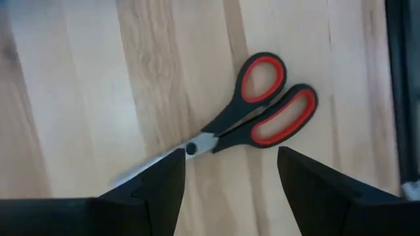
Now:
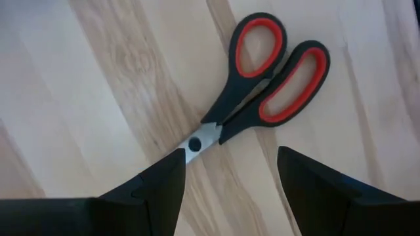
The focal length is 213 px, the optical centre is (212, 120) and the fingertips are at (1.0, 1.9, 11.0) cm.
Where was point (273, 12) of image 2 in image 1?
[279, 55]
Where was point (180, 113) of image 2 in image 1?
[185, 119]
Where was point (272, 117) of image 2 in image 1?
[262, 139]
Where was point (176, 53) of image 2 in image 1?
[193, 68]
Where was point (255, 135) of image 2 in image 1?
[244, 152]
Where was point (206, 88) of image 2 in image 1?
[211, 103]
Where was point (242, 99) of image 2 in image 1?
[240, 118]
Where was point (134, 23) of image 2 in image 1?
[165, 37]
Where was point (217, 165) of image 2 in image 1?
[206, 171]
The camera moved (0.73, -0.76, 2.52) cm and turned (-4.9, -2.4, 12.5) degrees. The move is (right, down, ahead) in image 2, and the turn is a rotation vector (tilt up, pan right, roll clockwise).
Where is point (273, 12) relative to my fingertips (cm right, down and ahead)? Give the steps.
Match in image 1: (279, 55)
Lens distortion: small
Corrected for the turn = (279, 55) rotated by (4.9, 2.4, -12.5) degrees = (273, 19)
Disparity in y = 19 − 12 = 7 px, too small to triangulate
Depth by eye ≈ 15.9 cm
Right of the camera ≈ 4.7 cm
Down from the camera ≈ -8.1 cm
From the fingertips = (right, down, depth) − fingertips = (4.7, -8.1, 15.9) − (1.0, 1.9, 11.0) = (3.7, -10.0, 4.9) cm
Between the fingers? no
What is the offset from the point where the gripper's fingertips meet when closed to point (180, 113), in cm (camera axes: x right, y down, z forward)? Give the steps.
Match in image 1: (185, 119)
Lens distortion: small
Corrected for the turn = (185, 119) rotated by (4.9, 2.4, -12.5) degrees = (192, 106)
Disparity in x = 192 − 180 = 12 px
Pixels from centre = 192 − 212 = -20 px
Depth = (focal length × move right − pixels from centre × move ahead) ÷ disparity = (213 × 0.73 − (-20) × 2.52) ÷ 12 = (155.49 − (-50.4)) ÷ 12 = 205.89 ÷ 12 = 17.2 cm
Right of the camera = (x − centre x) × depth ÷ focal length = (180 − 212) × 17.2 ÷ 213 = -2.6 cm
Down from the camera = (y − centre y) × depth ÷ focal length = (113 − 120) × 17.2 ÷ 213 = -0.6 cm
From the fingertips = (right, down, depth) − fingertips = (-2.6, -0.6, 17.2) − (1.0, 1.9, 11.0) = (-3.6, -2.5, 6.2) cm
Between the fingers? no
